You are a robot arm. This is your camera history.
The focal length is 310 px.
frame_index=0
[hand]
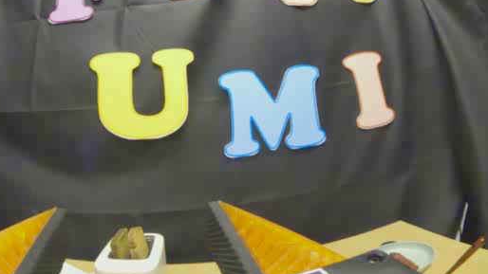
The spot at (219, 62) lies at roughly 1013 mm from the camera.
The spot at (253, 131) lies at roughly 1039 mm from the camera.
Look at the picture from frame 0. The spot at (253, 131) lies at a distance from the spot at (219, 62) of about 288 mm.
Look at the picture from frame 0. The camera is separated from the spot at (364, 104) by 1053 mm.
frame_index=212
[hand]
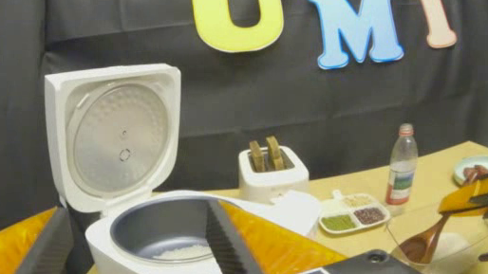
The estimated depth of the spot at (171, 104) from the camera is 531 mm.
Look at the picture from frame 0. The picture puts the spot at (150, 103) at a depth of 966 mm.
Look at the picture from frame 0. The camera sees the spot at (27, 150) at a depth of 858 mm.
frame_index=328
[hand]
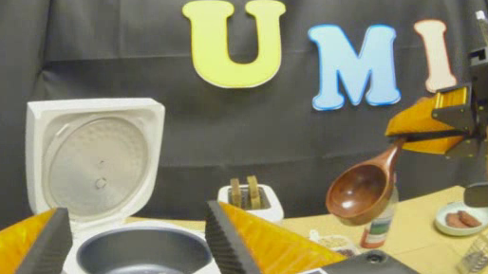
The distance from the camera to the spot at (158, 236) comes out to 541 mm.
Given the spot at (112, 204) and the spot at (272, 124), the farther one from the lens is the spot at (272, 124).
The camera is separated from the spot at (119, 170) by 505 mm.
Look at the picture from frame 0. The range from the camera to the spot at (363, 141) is 1049 mm.
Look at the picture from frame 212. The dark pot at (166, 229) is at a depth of 547 mm.
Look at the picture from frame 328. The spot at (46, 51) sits 922 mm from the camera.
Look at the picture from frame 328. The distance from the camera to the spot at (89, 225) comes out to 467 mm.
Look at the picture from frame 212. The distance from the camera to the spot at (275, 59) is 998 mm.
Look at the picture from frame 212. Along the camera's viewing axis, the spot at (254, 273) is 101 mm out.
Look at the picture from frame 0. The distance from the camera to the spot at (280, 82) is 1052 mm.
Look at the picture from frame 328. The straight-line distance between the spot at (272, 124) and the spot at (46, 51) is 899 mm.
